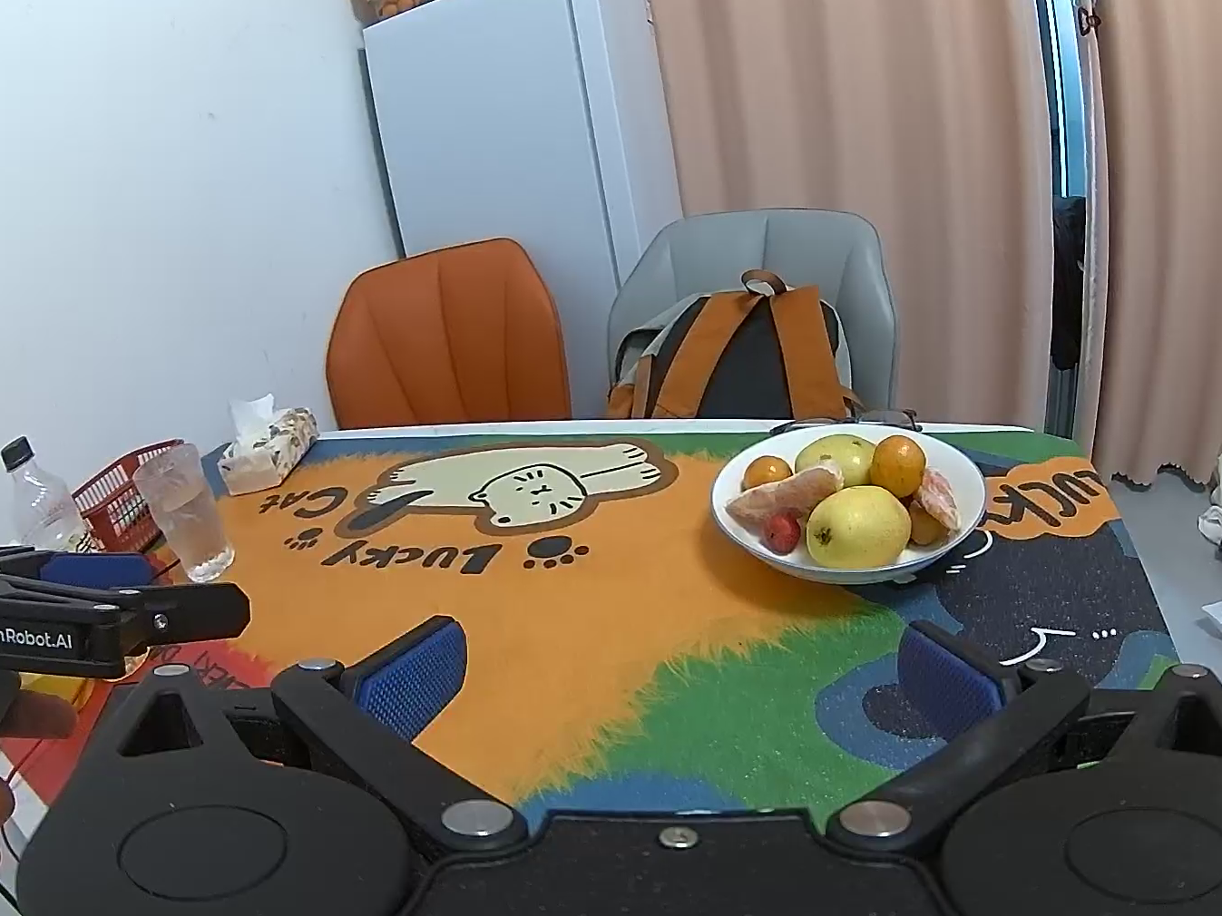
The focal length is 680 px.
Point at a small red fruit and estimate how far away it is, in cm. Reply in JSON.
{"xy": [782, 531], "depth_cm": 47.2}
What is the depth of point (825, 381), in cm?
86.6
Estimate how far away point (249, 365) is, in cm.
99.2
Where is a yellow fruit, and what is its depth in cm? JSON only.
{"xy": [857, 527], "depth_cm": 41.0}
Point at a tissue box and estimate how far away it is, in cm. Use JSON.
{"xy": [262, 457], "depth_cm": 70.5}
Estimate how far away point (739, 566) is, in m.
0.486
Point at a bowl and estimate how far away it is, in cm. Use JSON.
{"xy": [968, 486], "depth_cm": 47.2}
